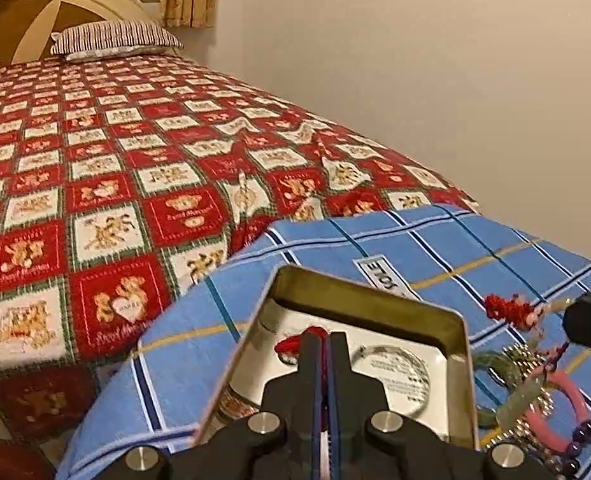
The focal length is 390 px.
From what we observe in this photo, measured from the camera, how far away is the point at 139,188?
1.525ft

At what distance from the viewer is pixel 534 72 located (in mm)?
1096

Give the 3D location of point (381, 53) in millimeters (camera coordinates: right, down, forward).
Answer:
(387, -859, 1629)

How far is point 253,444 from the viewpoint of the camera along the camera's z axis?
72 millimetres

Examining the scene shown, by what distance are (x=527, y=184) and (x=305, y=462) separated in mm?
1464

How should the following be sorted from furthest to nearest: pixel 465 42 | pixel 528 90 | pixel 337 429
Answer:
pixel 465 42, pixel 528 90, pixel 337 429

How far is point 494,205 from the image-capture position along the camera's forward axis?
138.3 cm

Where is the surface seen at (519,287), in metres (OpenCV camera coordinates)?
(0.243, 0.052, 0.375)

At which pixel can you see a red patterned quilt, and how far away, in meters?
(28,219), 0.383 meters

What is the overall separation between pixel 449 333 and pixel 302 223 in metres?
0.198

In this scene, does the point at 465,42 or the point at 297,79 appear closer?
the point at 465,42

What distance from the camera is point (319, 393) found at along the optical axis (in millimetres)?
93

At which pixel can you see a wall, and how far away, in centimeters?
[442,60], 138.9 centimeters

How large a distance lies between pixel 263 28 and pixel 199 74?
1299mm

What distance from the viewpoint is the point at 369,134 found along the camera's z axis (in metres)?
1.823

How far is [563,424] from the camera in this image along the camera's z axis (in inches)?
9.27

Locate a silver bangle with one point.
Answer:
[394, 372]

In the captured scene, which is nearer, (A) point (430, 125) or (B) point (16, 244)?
(B) point (16, 244)

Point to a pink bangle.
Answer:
(563,400)

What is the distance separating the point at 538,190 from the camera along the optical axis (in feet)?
3.973

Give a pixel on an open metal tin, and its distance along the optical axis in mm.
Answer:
[461, 340], 261 mm

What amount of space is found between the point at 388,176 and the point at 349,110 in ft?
4.663
